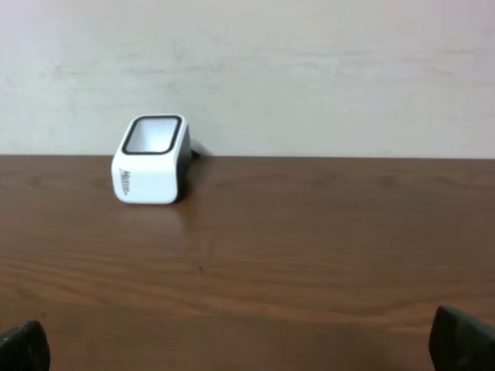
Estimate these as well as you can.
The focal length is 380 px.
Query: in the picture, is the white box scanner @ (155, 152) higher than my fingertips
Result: Yes.
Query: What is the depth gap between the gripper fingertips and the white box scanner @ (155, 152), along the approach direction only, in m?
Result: 0.394 m.
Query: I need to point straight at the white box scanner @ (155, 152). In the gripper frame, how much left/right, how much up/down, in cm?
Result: Left: 9.8 cm, then down: 6.3 cm.
